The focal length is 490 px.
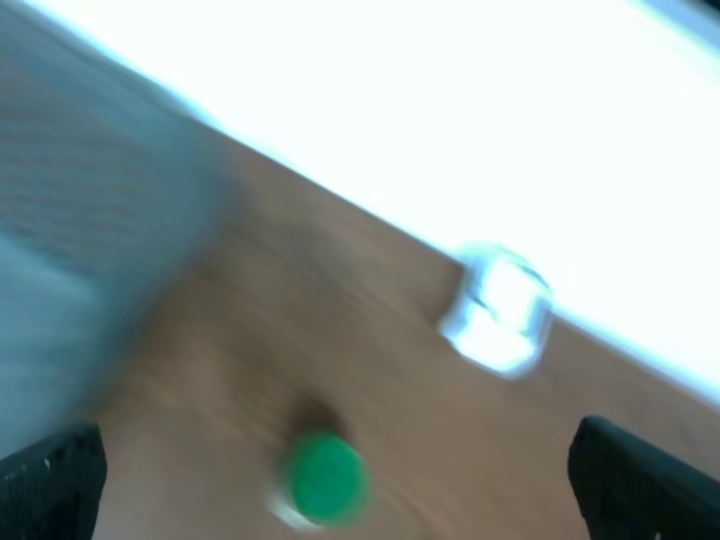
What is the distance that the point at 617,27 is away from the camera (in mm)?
424

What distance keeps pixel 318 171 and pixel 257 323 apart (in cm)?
21.6

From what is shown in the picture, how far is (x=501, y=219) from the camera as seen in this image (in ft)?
2.01

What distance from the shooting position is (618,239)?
1.945 feet

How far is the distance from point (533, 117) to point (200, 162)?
1.293 feet

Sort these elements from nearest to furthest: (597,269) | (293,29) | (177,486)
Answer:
(177,486) → (293,29) → (597,269)

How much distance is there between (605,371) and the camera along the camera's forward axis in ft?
2.28

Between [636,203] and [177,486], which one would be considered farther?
[636,203]

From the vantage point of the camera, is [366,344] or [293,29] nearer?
[293,29]

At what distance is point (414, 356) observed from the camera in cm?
59.2

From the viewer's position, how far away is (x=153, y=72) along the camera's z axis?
0.58 meters

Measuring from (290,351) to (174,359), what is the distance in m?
0.12

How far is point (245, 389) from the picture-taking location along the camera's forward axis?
49.3cm

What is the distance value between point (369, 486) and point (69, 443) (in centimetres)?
45.9

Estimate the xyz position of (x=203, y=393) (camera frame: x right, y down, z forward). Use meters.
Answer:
(-0.156, 0.123, 0.476)

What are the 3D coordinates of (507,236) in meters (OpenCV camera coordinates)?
(0.188, -0.043, 0.632)

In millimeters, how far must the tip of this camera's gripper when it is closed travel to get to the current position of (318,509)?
334

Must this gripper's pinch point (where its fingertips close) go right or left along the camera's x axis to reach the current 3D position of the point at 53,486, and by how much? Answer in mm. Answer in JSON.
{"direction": "left", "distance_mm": 45}

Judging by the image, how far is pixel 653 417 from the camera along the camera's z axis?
68.8 centimetres

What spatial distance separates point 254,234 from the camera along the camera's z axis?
588 mm

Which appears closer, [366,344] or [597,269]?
[366,344]

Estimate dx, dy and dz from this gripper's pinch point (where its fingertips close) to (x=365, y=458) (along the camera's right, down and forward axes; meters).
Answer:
(0.010, 0.163, 0.413)

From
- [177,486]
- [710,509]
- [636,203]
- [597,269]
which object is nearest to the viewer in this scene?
[710,509]

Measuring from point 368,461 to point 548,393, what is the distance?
0.27m

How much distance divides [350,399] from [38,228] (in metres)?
0.38

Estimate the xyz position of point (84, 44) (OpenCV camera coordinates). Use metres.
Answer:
(-0.343, -0.281, 0.586)

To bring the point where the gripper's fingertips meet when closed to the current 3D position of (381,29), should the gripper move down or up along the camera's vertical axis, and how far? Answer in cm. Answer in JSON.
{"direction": "up", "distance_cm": 26.8}
